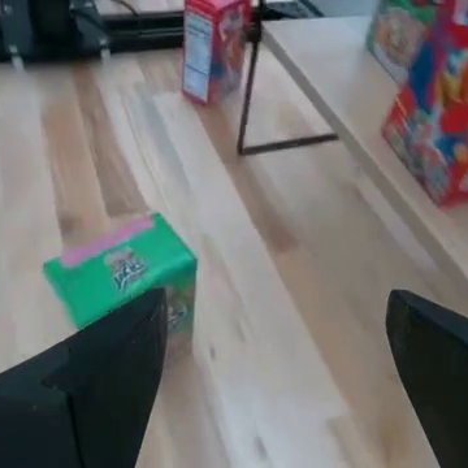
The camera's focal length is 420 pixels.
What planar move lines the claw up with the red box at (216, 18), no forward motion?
Needs 1.5 inches left and 4.6 inches up to point at the red box at (216, 18).

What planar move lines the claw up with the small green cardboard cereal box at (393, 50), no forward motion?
Needs 4.2 inches right and 3.1 inches up to point at the small green cardboard cereal box at (393, 50).

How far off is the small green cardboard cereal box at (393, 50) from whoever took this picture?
Approximately 12.9 inches.

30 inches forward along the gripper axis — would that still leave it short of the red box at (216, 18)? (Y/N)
N

